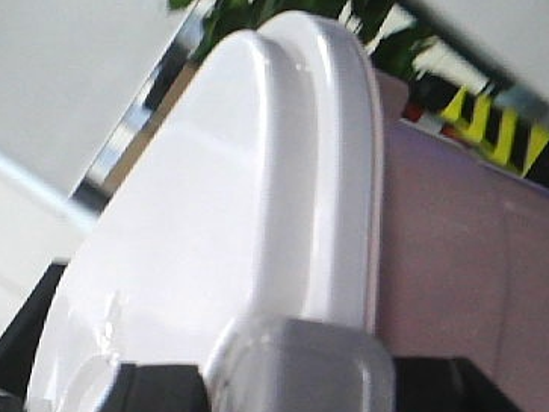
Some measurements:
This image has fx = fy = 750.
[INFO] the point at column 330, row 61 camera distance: 6.5 in
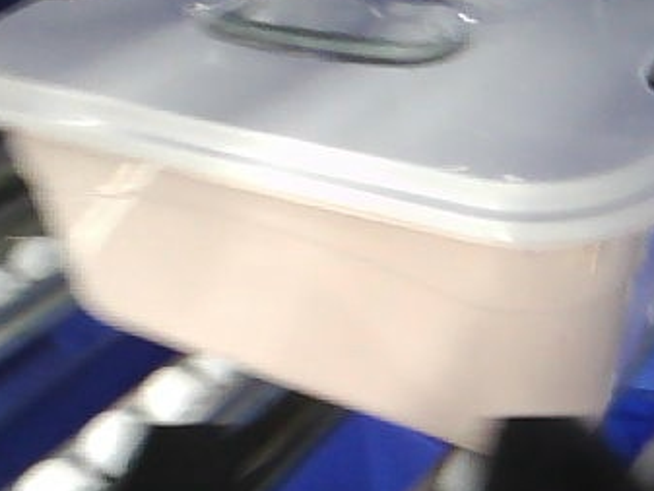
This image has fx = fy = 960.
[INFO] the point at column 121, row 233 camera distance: 16.8 in
